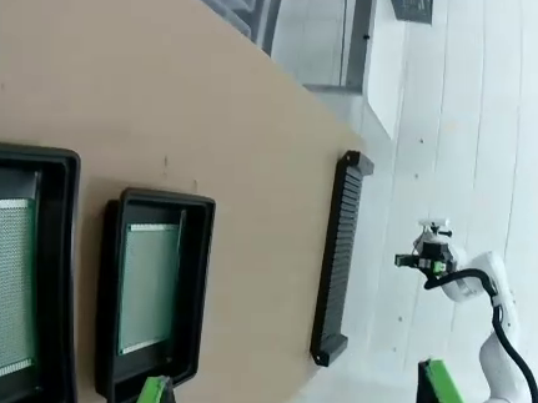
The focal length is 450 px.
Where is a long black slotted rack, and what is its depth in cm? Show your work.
Pixel: (336, 258)
Edges: (325, 366), (356, 151)
Size in the image = √((356 - 325)² + (366 - 151)²) = 217 px
Physical size ≈ 47.9 cm
Distance from the camera = focal length × physical size / size in the image = 450 × 47.9 / 217 = 99.3 cm
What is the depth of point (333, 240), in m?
0.961
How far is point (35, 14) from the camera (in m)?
0.230
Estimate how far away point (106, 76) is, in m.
0.309
